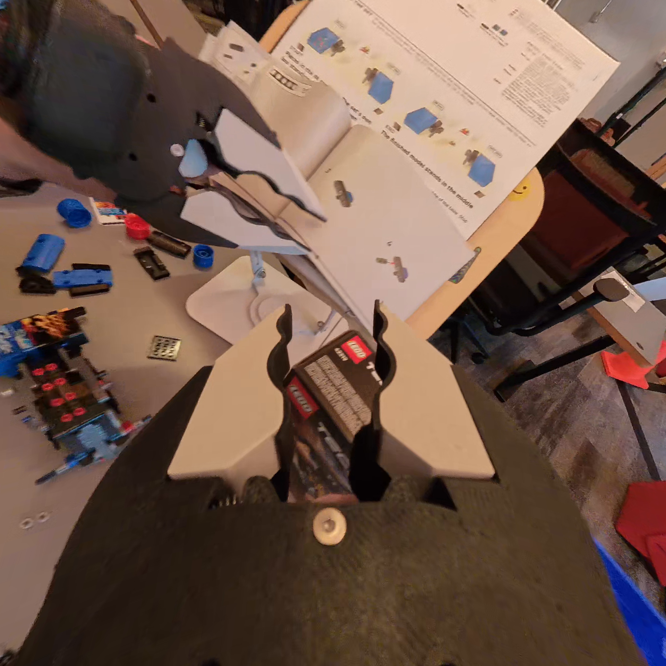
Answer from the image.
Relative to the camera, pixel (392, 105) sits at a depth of 28 cm.
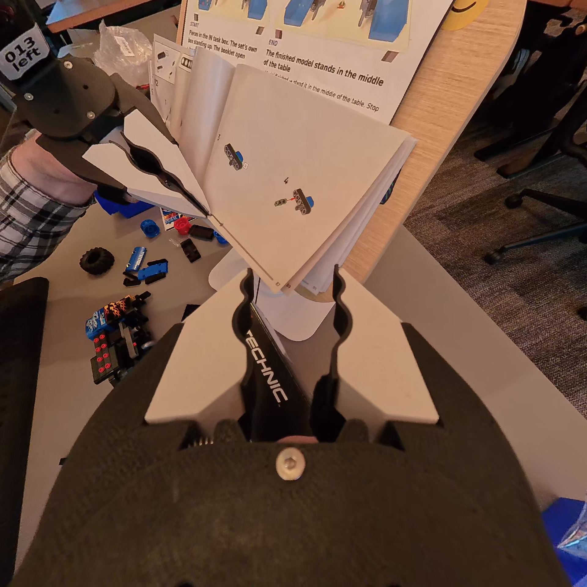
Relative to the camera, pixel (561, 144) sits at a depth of 85 cm.
